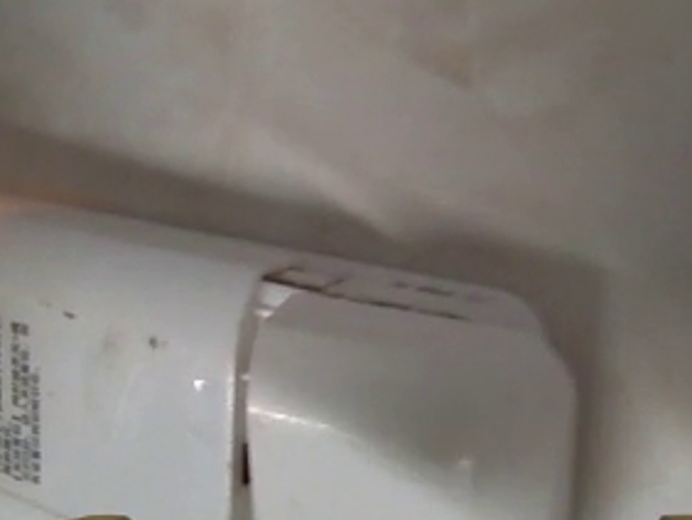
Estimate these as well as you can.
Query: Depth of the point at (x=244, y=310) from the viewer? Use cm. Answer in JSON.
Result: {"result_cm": 12.3}
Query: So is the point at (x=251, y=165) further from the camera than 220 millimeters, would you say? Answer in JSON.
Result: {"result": false}
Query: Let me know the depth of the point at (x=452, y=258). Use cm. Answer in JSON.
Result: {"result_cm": 12.4}
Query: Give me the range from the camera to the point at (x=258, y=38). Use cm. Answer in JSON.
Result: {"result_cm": 13.5}
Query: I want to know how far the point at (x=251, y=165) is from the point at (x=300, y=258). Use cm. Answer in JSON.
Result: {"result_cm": 1.6}
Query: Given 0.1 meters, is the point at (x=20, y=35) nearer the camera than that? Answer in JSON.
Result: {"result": false}
